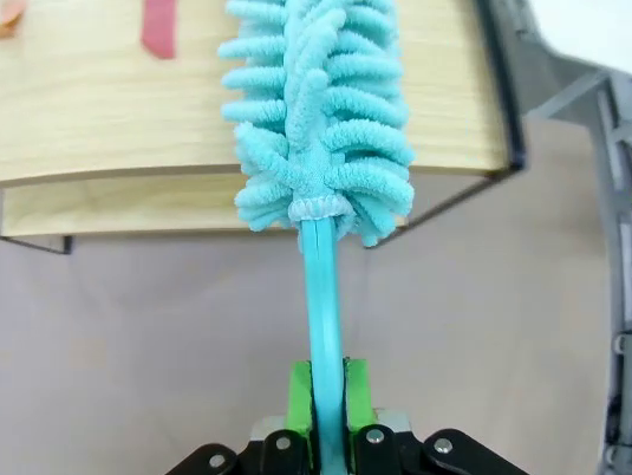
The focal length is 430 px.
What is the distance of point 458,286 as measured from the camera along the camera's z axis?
0.553 metres

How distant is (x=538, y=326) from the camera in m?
0.560

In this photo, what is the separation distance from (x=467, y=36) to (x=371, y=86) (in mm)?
127

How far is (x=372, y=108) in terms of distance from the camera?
0.415 ft

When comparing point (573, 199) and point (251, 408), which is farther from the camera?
point (573, 199)

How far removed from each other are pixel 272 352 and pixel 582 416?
50.7 cm

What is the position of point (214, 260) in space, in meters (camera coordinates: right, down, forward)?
(-0.126, 0.028, 0.524)

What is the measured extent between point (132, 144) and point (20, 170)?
0.065m

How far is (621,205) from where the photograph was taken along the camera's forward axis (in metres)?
1.710

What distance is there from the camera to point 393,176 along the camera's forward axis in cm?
12.6

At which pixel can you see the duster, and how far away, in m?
[320,102], 0.123 m

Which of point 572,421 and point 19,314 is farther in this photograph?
point 572,421

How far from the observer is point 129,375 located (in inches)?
19.35

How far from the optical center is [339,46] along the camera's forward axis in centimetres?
13.1

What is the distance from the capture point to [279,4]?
0.141 m

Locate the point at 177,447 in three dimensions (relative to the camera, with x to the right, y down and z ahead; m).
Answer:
(-0.176, 0.268, 0.485)

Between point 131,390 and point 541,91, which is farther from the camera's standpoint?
point 541,91

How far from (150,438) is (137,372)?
0.090m
